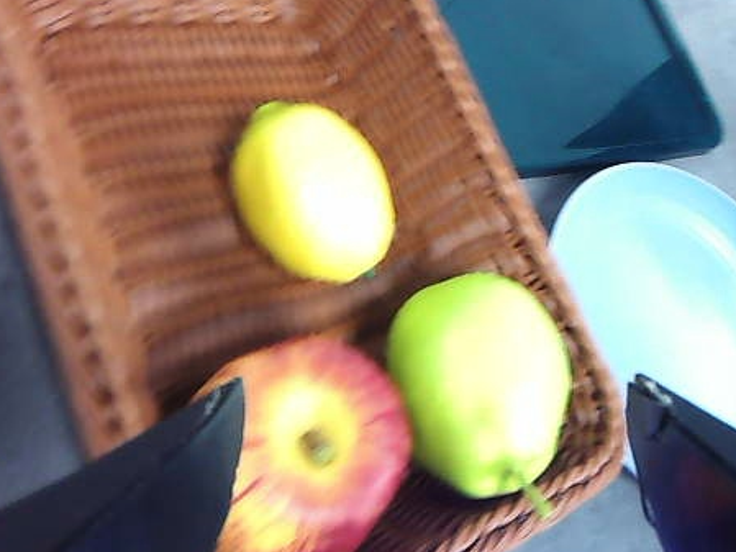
estimated 3D distance, the yellow lemon located at (310, 190) to pixel (99, 195): 8 centimeters.
nearest pick (the yellow lemon located at (310, 190), the red apple located at (310, 449)): The red apple.
measured depth of the green apple located at (481, 380): 26 centimeters.
the red apple located at (310, 449) to pixel (659, 58) dist: 43 centimeters.
estimated depth of pixel (517, 261): 32 centimeters.
